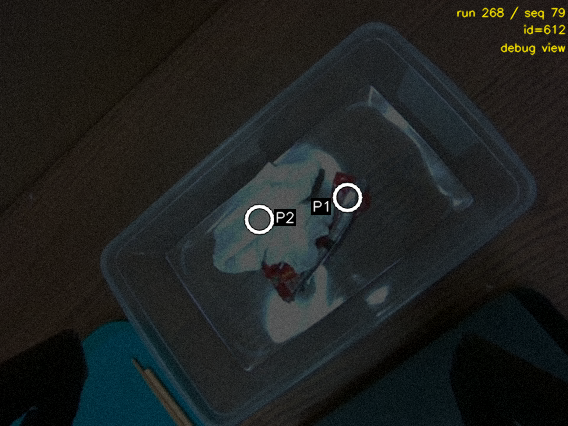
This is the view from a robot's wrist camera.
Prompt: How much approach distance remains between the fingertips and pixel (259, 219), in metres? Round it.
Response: 0.27 m or so.

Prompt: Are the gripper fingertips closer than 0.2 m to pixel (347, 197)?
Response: No

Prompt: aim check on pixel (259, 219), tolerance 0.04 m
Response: No

